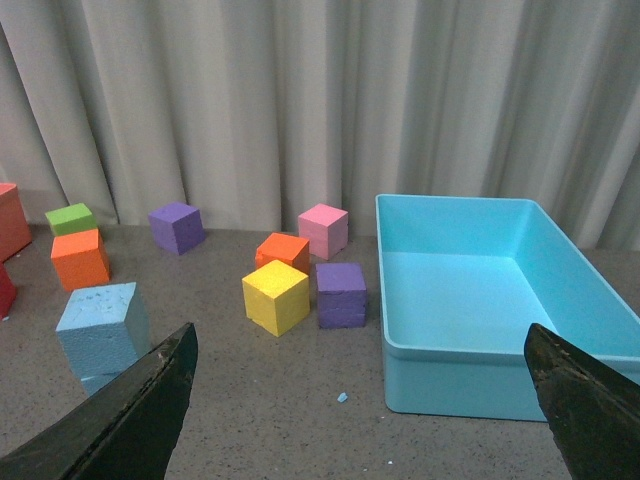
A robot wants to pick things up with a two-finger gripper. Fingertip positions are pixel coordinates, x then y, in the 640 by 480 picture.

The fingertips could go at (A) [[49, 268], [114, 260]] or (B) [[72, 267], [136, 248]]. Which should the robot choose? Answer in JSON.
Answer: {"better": "A", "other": "finger_hits_object"}

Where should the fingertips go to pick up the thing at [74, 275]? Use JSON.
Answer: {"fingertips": [[51, 267], [112, 253]]}

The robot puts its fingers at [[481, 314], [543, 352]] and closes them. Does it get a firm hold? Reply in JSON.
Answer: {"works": false, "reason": "misses"}

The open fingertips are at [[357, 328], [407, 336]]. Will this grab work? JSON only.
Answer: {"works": true}

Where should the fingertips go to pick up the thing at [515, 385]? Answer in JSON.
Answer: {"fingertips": [[370, 342], [394, 338]]}

